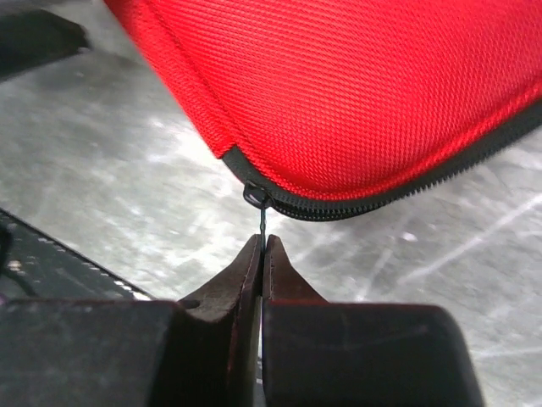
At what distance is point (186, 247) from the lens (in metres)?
0.231

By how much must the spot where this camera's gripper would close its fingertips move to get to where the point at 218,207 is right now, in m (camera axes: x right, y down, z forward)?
(-0.034, -0.015, 0.072)

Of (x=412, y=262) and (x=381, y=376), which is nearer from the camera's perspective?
(x=381, y=376)

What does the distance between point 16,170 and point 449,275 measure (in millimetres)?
305

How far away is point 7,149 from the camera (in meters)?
0.230

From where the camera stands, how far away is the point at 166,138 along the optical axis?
0.214 meters

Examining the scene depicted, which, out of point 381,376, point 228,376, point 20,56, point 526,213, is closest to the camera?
point 381,376

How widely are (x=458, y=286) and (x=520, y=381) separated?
84mm

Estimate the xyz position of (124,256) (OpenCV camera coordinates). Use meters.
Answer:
(-0.111, 0.040, 0.239)

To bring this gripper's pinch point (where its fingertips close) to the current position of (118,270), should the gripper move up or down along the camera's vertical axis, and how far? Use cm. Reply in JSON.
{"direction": "down", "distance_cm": 3.2}

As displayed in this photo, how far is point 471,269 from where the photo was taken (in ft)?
0.689

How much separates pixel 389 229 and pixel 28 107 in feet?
0.826

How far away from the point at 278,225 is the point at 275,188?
0.058 metres

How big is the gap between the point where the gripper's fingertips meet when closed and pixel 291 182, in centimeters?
3.4

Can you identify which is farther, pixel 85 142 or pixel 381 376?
pixel 85 142

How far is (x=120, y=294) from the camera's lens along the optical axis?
0.246 metres

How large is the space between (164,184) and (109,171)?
1.56 inches

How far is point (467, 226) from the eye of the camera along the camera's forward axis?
0.204 m

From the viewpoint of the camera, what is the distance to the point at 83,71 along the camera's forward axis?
0.210m

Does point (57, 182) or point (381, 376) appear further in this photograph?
point (57, 182)

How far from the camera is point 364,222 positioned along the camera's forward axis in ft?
0.692

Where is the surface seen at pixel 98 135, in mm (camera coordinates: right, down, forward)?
(-119, -44, 219)

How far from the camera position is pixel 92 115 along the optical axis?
217mm

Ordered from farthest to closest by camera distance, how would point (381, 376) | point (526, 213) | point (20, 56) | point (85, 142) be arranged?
point (85, 142) → point (526, 213) → point (20, 56) → point (381, 376)

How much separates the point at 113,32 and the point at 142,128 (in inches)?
2.32

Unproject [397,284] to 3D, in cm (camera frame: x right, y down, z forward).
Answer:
(7.9, 5.4, 21.9)

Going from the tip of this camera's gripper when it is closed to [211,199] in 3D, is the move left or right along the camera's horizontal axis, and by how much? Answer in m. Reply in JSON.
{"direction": "left", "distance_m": 0.039}
